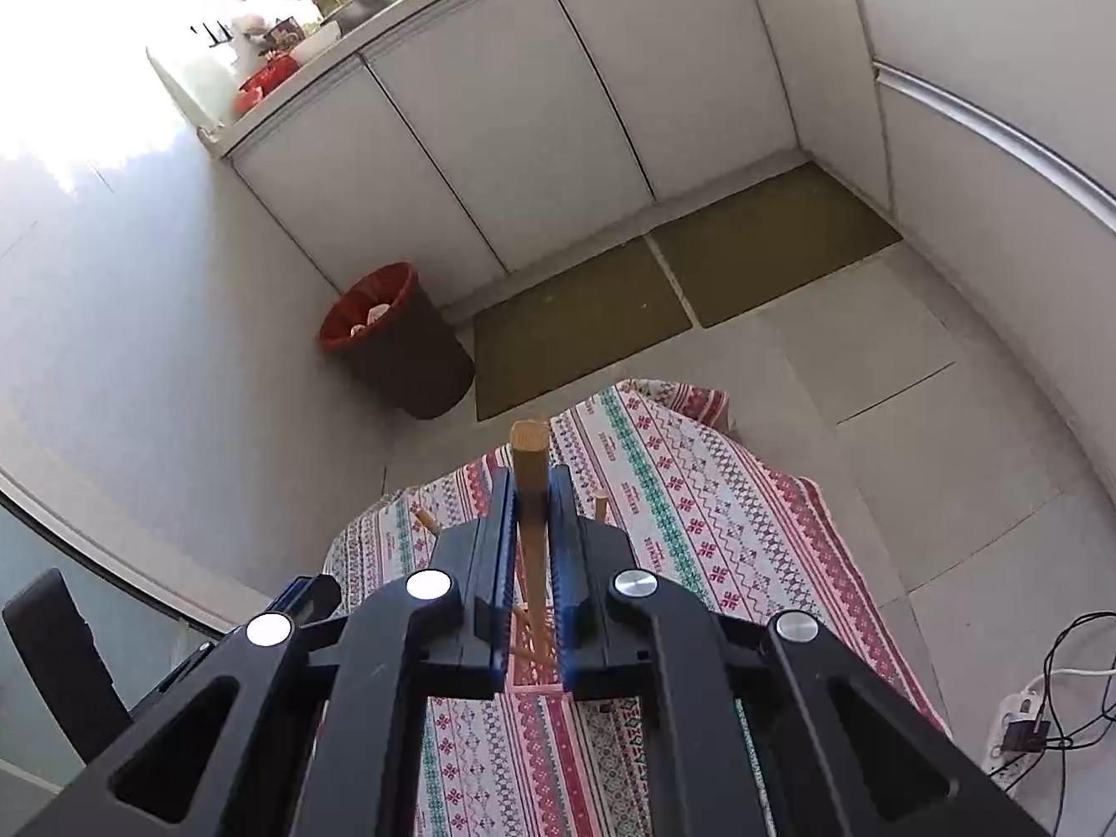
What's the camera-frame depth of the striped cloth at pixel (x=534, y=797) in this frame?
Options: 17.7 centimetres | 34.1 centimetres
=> 34.1 centimetres
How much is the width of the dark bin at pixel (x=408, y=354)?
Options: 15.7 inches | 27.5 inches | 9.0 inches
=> 9.0 inches
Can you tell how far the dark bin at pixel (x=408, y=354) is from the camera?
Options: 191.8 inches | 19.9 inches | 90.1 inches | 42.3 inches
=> 42.3 inches
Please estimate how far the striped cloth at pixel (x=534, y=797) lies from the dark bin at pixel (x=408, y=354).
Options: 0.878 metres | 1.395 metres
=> 0.878 metres
